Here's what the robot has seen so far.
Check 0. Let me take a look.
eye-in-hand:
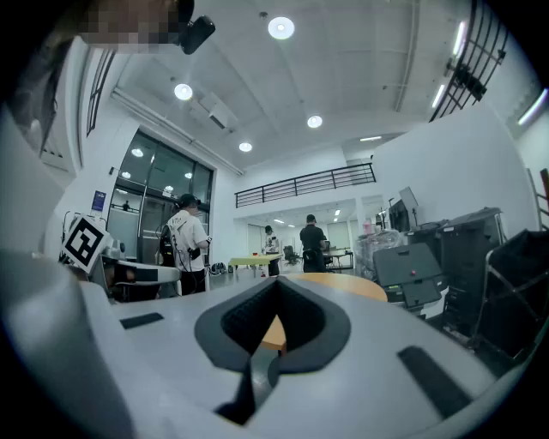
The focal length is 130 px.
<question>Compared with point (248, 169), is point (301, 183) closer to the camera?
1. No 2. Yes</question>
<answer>2</answer>
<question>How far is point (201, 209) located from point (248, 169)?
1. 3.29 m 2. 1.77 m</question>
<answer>1</answer>
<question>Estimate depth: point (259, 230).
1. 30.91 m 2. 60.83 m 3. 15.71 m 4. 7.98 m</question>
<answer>4</answer>
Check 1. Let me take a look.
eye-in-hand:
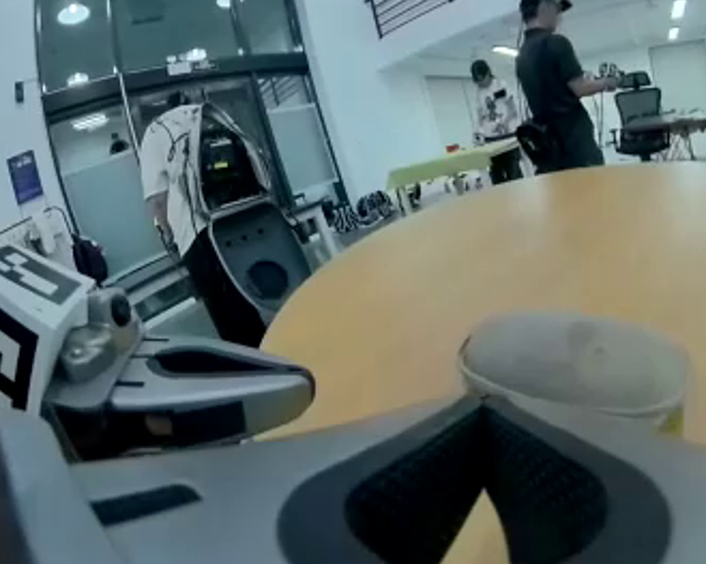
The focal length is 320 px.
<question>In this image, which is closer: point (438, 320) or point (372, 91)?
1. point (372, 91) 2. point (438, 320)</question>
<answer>2</answer>
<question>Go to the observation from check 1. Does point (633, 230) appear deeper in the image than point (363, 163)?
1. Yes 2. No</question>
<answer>2</answer>
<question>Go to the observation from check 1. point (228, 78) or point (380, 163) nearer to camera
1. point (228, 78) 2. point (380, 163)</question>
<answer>1</answer>
